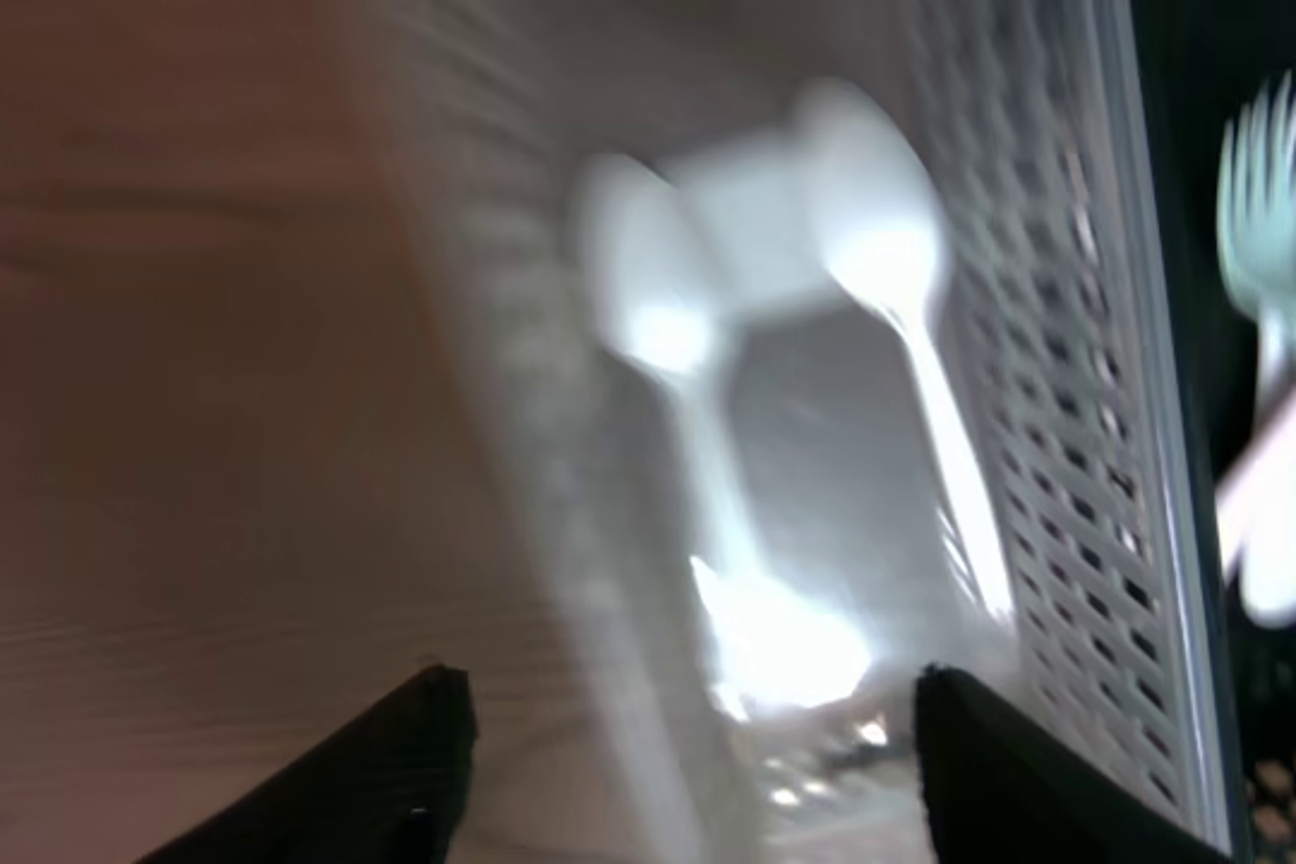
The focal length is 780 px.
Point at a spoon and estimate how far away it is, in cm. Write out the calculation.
Position in the image: (874, 205)
Endpoints: (830, 83), (1008, 616)
Span in pixels = √((1008 − 830)² + (616 − 83)²) = 562 px
Physical span ≈ 17.8 cm
Depth = focal length × physical span ÷ span in pixels = 780 × 17.8 ÷ 562 = 24.7 cm
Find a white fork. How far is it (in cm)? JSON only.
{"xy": [1268, 166], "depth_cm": 20.8}
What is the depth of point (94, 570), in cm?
25.8
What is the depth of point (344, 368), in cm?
24.0
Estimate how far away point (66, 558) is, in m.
0.256
